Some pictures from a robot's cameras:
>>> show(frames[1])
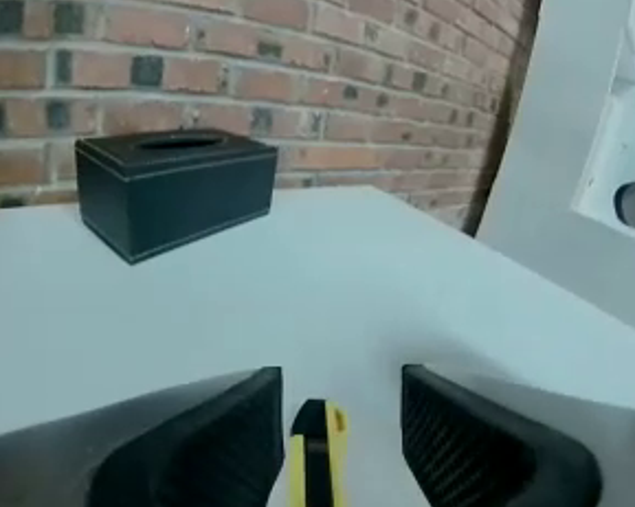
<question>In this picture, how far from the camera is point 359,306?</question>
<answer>about 305 millimeters</answer>
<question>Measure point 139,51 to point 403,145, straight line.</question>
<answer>about 548 millimeters</answer>
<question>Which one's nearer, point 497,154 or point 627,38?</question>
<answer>point 627,38</answer>
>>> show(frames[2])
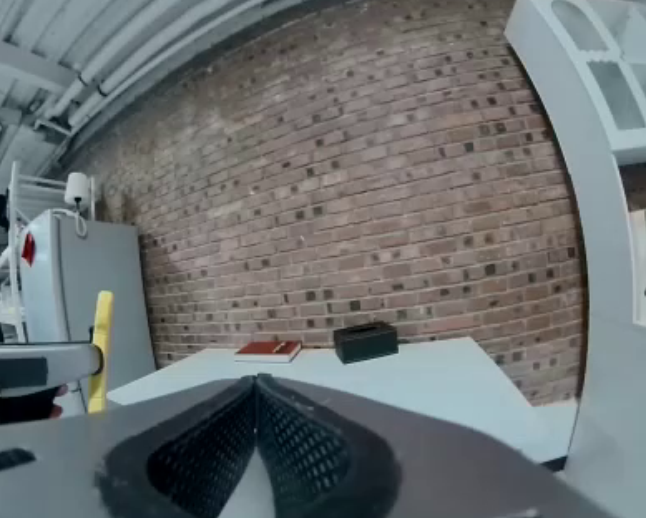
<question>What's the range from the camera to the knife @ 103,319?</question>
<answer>about 147 millimeters</answer>
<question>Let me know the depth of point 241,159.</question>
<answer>about 1104 millimeters</answer>
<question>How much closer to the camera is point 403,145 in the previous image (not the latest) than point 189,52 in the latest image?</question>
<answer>446 millimeters</answer>
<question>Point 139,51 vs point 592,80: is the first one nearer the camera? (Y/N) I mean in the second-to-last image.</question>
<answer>Y</answer>
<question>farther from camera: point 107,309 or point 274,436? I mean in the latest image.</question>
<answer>point 107,309</answer>
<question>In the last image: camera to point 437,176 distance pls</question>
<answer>about 939 millimeters</answer>
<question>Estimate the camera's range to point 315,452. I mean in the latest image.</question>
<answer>about 69 millimeters</answer>
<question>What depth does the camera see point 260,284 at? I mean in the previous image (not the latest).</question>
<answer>about 310 millimeters</answer>
